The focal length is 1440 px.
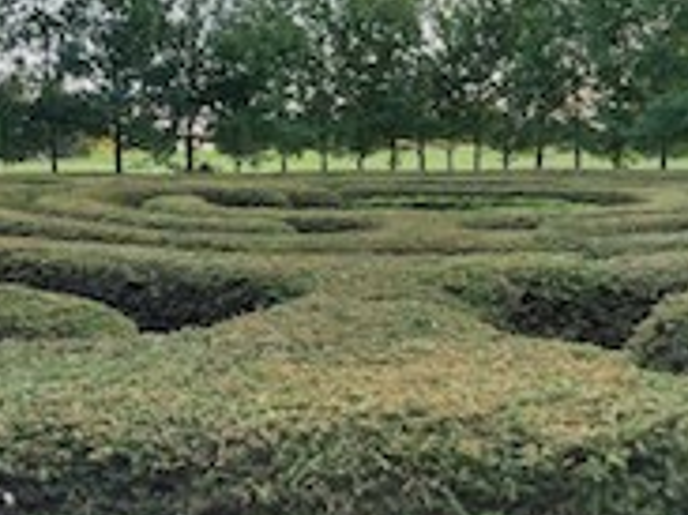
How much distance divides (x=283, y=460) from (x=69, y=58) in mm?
26087

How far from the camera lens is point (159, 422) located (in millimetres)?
5193

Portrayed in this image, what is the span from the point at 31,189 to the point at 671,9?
14.6 m

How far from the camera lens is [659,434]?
193 inches

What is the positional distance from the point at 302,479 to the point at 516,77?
25475 mm

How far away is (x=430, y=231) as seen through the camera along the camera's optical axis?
11444mm

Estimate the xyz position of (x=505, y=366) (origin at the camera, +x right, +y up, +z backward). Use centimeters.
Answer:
(68, -46, -610)

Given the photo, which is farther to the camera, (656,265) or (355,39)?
(355,39)

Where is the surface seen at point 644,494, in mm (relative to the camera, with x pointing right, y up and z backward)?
(994, -782, -4760)

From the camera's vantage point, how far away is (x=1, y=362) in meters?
6.50

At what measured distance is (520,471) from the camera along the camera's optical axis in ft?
15.6

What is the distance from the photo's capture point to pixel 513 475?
15.6 feet

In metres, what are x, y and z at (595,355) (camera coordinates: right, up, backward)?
(1.14, -0.44, -6.49)

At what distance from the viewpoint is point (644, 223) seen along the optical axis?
12.7 metres

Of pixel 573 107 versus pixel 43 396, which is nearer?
pixel 43 396

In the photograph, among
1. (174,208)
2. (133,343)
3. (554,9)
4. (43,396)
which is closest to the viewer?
(43,396)

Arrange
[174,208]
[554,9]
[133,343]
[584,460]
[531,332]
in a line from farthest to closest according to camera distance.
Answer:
[554,9] > [174,208] > [531,332] > [133,343] > [584,460]

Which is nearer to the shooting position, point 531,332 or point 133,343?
point 133,343

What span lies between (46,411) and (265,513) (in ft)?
3.44

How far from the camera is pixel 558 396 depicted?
5.40 meters

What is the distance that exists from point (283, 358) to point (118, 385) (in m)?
0.83

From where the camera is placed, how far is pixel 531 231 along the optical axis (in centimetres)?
1197

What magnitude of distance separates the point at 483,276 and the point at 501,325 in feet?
1.14
